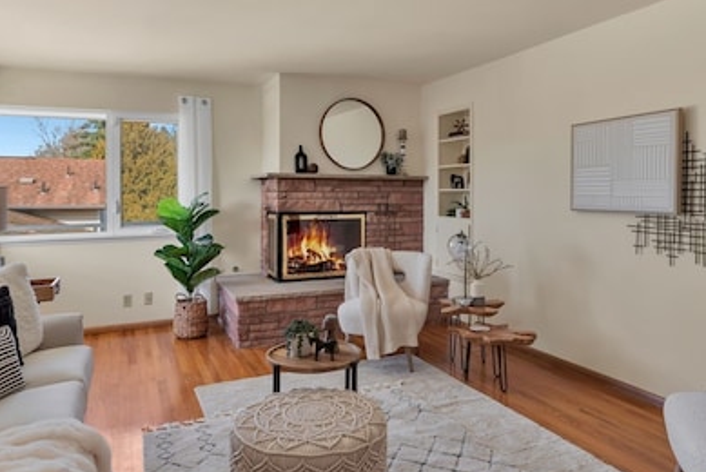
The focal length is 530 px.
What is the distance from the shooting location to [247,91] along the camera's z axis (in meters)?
5.63

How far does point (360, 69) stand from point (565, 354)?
3108 mm

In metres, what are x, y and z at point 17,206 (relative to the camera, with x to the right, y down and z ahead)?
(-3.06, -0.29, 4.99)

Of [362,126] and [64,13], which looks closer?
[64,13]

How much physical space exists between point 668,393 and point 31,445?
10.7 ft

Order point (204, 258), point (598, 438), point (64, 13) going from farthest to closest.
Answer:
point (204, 258), point (64, 13), point (598, 438)

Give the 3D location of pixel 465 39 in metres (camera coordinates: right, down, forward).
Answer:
(0.86, -1.50, 3.94)

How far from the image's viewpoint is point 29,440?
1.71 m

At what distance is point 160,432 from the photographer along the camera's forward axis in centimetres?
301

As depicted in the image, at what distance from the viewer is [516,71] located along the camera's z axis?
14.3ft

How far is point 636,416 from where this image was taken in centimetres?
312

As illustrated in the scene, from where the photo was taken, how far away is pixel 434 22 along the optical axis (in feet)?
11.6

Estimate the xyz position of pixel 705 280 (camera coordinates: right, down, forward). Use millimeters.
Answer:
(2024, 251, 2973)

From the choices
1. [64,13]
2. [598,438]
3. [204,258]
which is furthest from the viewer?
[204,258]

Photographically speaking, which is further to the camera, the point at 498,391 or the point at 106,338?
the point at 106,338

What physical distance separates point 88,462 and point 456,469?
5.28 feet

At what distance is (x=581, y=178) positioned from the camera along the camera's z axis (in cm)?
369

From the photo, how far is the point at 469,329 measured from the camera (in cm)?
365

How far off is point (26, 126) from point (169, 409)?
3.26m

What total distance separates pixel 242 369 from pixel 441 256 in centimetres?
244

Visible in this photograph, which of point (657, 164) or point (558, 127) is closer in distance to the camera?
point (657, 164)

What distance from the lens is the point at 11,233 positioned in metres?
4.95

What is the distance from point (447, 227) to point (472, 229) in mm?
490
